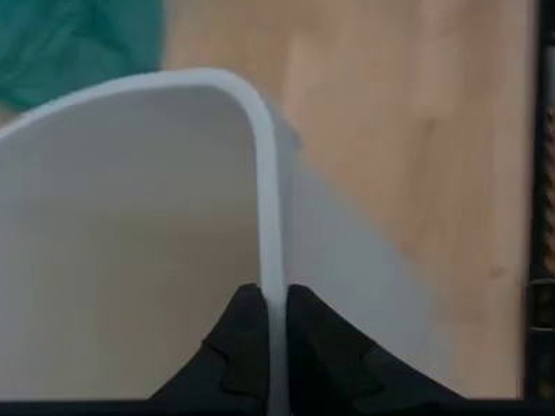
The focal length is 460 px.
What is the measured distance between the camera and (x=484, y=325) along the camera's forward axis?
1.364 feet

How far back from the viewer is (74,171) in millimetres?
184

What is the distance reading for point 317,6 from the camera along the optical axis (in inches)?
18.77

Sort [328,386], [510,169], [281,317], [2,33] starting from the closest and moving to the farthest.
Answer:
[328,386] < [281,317] < [2,33] < [510,169]

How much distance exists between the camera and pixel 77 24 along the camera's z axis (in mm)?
408

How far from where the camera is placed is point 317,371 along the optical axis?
0.07 meters

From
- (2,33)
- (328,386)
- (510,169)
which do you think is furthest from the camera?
(510,169)

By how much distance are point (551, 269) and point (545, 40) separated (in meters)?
0.23

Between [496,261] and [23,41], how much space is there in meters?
0.47

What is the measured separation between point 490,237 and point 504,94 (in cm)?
14.5

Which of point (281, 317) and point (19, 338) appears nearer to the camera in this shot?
point (281, 317)

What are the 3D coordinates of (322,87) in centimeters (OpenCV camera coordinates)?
(4.3, -11.6, 45.6)

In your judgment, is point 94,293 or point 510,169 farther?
point 510,169

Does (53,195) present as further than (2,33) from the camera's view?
No

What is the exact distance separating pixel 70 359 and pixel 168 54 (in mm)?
334

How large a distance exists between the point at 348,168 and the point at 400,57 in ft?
0.42

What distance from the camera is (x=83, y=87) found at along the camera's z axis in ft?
1.31

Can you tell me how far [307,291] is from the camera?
10.3cm

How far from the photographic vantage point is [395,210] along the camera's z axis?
17.05 inches

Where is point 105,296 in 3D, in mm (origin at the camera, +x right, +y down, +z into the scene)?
(-82, 42, 210)

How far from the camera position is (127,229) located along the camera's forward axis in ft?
0.69

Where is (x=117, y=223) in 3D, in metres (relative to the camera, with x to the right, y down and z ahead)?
(-0.074, 0.007, 0.206)

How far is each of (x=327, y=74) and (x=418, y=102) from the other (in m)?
0.09
